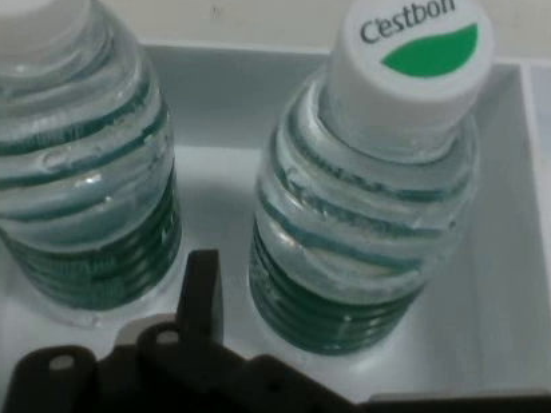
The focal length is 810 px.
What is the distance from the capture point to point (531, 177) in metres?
0.274

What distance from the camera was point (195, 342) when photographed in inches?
5.25

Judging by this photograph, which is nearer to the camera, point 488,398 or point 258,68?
point 488,398

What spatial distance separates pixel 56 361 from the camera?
12.9cm

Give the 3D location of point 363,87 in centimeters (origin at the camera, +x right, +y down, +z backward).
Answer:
(1.7, -2.4, -16.0)

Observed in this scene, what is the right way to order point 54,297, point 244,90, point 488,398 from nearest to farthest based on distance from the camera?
point 488,398, point 54,297, point 244,90

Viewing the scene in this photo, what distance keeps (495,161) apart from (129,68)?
0.161 meters

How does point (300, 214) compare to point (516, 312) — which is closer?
point (300, 214)

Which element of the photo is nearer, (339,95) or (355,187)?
(339,95)

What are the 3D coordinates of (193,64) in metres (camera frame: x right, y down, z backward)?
(-0.030, -0.053, -0.297)

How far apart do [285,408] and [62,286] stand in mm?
172

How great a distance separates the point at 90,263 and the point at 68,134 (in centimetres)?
6.0

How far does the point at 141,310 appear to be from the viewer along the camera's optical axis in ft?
1.005

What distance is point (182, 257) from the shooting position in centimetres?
32.3

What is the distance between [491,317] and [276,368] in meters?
0.210

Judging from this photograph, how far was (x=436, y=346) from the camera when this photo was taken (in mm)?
322

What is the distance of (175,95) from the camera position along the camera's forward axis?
317 millimetres

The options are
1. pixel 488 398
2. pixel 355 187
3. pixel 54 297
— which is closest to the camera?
pixel 488 398

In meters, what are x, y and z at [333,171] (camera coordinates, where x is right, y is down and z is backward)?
(0.014, -0.008, -0.193)

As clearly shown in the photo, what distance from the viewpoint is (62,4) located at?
0.163 m

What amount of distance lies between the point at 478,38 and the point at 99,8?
87 mm

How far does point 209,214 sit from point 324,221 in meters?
0.143

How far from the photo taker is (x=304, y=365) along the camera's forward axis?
31.2 cm
